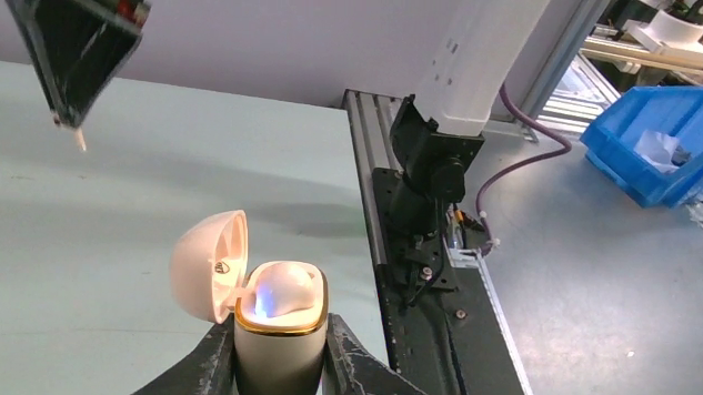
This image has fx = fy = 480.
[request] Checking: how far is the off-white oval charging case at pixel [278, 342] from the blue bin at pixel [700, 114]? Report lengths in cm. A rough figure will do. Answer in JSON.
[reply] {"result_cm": 98}
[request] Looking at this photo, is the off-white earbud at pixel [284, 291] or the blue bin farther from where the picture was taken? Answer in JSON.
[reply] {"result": "blue bin"}
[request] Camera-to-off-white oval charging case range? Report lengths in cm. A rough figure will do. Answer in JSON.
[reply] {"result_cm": 11}
